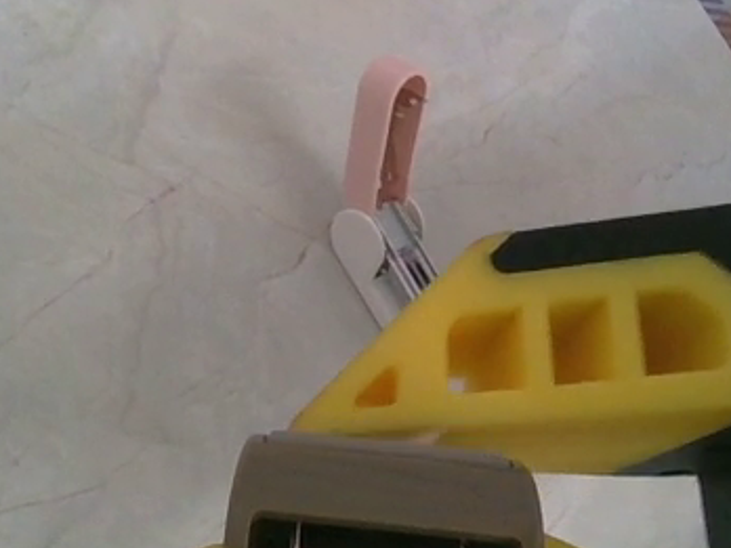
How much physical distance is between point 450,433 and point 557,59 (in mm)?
404

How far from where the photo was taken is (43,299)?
251 mm

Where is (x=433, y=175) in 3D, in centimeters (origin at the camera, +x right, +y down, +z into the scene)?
(3.1, -4.4, 37.1)

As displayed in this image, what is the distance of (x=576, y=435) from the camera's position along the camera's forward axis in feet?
0.358

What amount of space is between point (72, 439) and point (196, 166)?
11.0cm

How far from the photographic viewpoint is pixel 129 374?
0.256m

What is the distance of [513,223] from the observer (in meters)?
0.390

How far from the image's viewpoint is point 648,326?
0.107m

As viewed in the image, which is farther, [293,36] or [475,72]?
[475,72]

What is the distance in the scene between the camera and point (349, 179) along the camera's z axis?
0.304 m

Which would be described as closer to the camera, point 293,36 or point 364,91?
point 364,91

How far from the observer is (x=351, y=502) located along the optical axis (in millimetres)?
74

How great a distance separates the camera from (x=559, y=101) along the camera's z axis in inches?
17.82

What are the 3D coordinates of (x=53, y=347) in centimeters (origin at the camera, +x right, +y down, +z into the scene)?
(-9.4, 2.2, 24.7)

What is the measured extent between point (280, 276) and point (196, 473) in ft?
0.264

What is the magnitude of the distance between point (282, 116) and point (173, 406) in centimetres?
13.2

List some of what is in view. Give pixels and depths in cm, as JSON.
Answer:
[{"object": "stapler", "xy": [381, 509], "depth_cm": 7.4}]

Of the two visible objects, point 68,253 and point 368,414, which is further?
point 68,253
